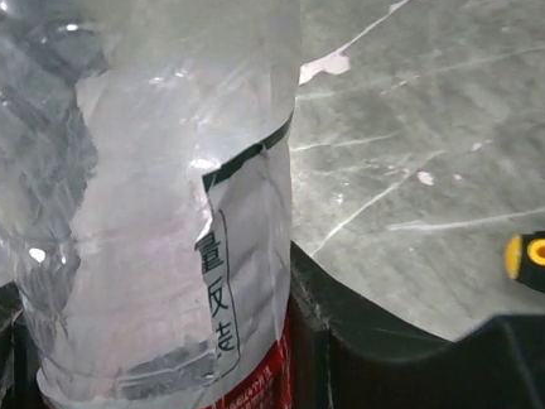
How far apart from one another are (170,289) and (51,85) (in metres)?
0.03

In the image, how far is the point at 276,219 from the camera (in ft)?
0.28

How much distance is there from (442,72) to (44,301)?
0.26 meters

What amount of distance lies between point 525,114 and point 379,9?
9.2 cm

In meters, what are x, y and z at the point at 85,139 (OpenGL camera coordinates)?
(-0.024, 0.008, -0.067)

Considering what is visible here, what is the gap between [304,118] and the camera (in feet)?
1.04

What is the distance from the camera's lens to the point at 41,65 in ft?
0.21

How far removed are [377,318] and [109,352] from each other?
4.2cm

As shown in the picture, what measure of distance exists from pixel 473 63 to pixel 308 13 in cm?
9.4

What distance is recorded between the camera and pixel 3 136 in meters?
0.07

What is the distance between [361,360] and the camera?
0.205 ft

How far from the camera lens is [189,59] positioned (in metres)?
0.07

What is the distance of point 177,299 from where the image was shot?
7.5 centimetres

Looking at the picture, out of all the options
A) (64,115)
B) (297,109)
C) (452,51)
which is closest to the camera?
(64,115)

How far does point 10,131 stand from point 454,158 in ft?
0.84

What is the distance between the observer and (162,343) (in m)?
0.08

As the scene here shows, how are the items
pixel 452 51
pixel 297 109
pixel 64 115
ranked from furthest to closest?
pixel 297 109 > pixel 452 51 > pixel 64 115

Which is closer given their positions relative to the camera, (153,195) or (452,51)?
(153,195)

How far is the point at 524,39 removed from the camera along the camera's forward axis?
0.899 feet

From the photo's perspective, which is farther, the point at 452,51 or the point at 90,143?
the point at 452,51

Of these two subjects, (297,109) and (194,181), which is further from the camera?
(297,109)

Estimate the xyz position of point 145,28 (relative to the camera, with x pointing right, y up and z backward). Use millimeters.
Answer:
(-16, 22, -67)

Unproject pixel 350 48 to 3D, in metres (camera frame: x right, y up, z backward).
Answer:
(0.042, 0.087, -0.306)
